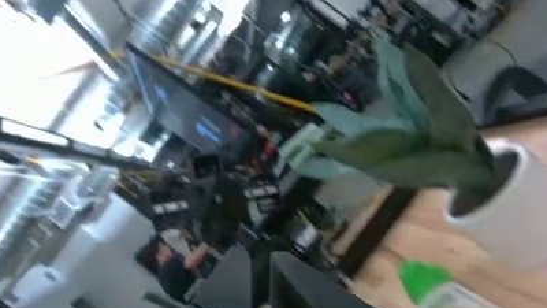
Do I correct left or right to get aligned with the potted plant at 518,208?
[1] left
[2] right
[2] right

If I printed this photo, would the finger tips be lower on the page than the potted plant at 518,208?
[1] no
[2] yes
[2] yes

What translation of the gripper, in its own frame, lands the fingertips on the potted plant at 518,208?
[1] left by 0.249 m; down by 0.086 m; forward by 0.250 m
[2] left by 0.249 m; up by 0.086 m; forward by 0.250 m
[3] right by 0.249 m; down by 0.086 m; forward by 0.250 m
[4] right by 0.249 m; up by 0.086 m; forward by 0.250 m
[3] right by 0.249 m; down by 0.086 m; forward by 0.250 m

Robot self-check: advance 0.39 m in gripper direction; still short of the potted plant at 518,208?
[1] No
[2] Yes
[1] No

